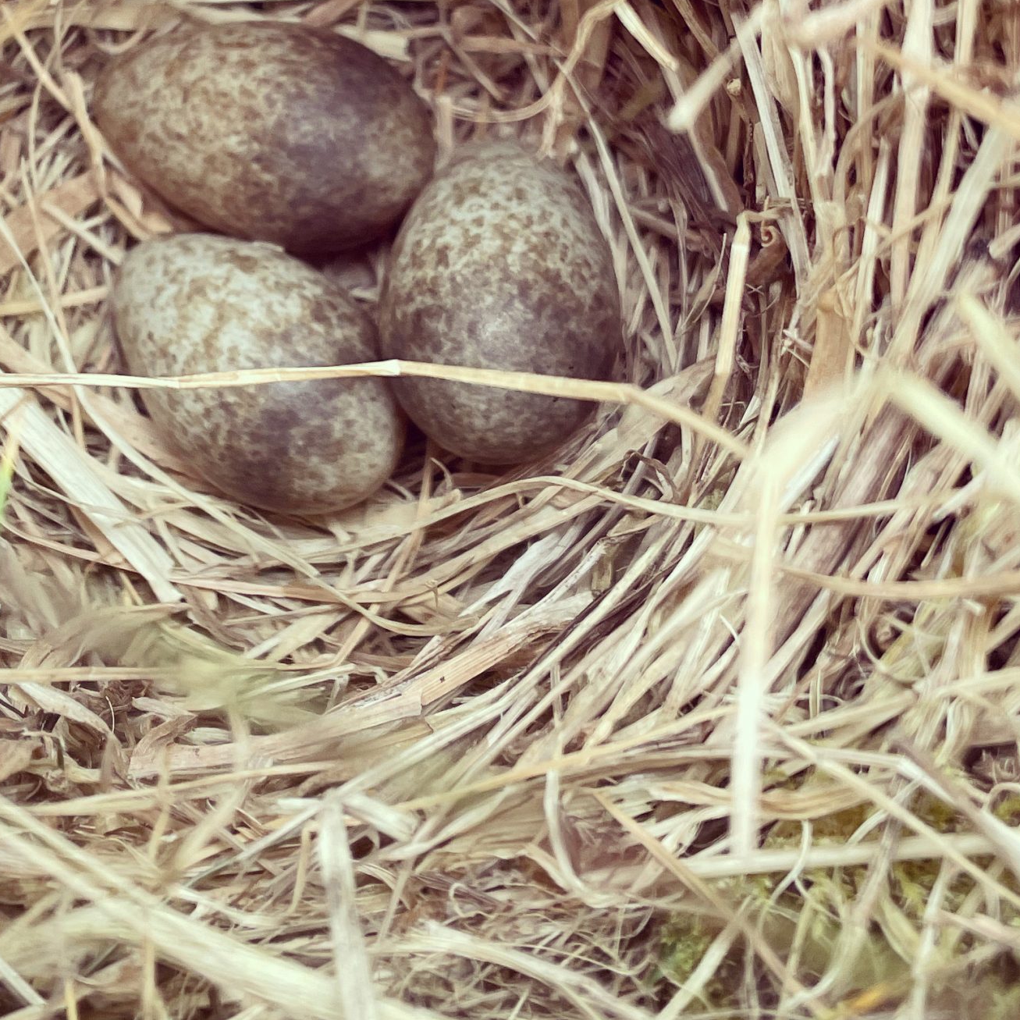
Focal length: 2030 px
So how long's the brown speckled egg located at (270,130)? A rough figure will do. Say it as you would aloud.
Two centimetres
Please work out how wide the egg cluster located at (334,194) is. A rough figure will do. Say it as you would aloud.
Three centimetres
